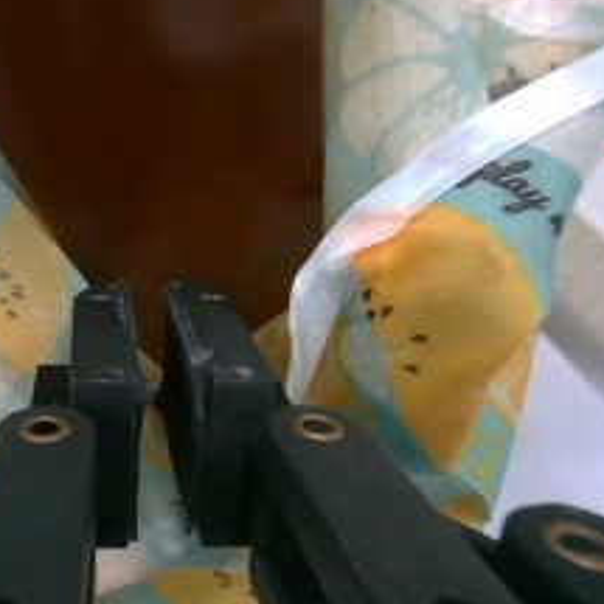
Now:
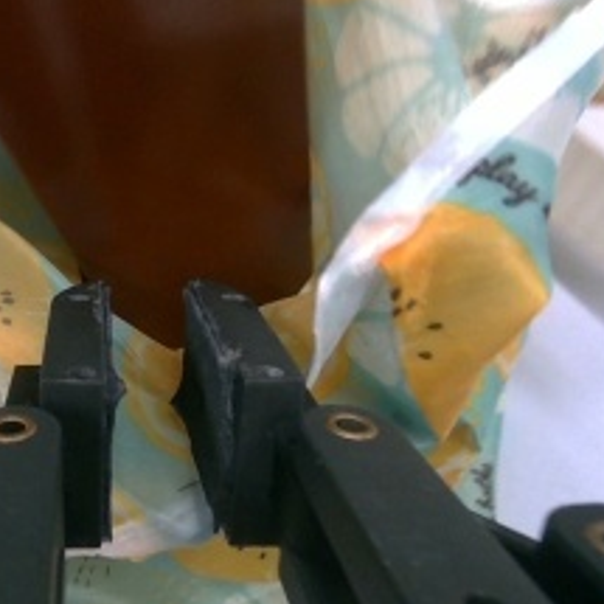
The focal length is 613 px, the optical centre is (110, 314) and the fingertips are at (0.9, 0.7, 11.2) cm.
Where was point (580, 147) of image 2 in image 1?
[579, 226]
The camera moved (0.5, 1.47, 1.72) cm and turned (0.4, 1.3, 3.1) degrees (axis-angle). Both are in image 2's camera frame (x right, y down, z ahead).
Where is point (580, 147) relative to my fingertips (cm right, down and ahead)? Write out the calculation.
In image 1: (579, 226)
Lens distortion: small
Without the rotation = (579, 226) rotated by (-0.4, -1.3, -3.1) degrees = (552, 207)
Parallax in y = 207 - 147 = 60 px
Pixels from centre = 207 - 314 = -107 px
Depth = (focal length * move down - pixels from centre * move ahead) / parallax = (613 * 1.47 - (-107) * 1.72) / 60 = (901.11 - (-184.04)) / 60 = 1085.15 / 60 = 18.1 cm
Right of the camera = (x - centre x) * depth / focal length = (580 - 110) * 18.1 / 613 = 13.9 cm
Down from the camera = (y - centre y) * depth / focal length = (147 - 314) * 18.1 / 613 = -4.9 cm
Offset = (right, down, depth) - fingertips = (13.9, -4.9, 18.1) - (0.9, 0.7, 11.2) = (13.0, -5.6, 6.9) cm
If I closed now, would that point be between the fingertips? no
